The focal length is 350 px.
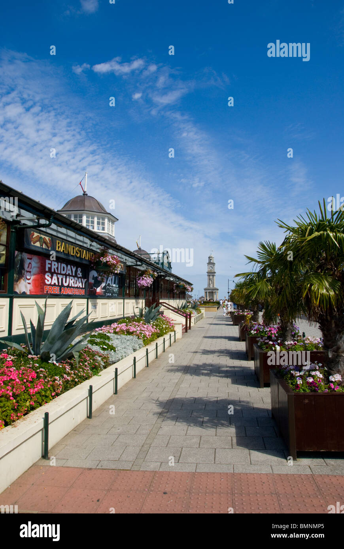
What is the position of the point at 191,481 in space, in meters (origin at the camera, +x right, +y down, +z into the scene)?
(0.22, 2.30, 3.91)

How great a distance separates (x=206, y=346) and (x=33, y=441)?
11748 mm

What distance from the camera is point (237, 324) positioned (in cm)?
2731

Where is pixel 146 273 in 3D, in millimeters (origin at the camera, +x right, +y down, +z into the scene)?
(-1285, -51, 18094)

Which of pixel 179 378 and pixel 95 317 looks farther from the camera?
pixel 95 317

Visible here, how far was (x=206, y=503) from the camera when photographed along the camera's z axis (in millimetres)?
3461

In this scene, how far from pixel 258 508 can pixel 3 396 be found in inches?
133

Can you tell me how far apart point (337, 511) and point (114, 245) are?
37.6 ft

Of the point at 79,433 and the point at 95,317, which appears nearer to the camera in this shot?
the point at 79,433

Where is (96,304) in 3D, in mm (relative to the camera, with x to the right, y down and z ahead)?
(-2689, 1074, 12555)

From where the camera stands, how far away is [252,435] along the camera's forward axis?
5262 mm

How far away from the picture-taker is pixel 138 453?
4.70 metres

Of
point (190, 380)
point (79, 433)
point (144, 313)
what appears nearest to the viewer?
point (79, 433)

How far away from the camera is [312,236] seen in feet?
15.1

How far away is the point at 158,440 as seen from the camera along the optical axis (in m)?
5.11

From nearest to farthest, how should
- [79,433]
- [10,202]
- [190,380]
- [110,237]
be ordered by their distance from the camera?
[79,433], [10,202], [190,380], [110,237]

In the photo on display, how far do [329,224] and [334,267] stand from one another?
61 cm

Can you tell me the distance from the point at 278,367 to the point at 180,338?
39.2 feet

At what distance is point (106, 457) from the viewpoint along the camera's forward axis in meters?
4.55

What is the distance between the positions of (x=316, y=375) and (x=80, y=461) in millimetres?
3297

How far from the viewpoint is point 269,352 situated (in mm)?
7984

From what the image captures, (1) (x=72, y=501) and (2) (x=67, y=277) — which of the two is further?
(2) (x=67, y=277)
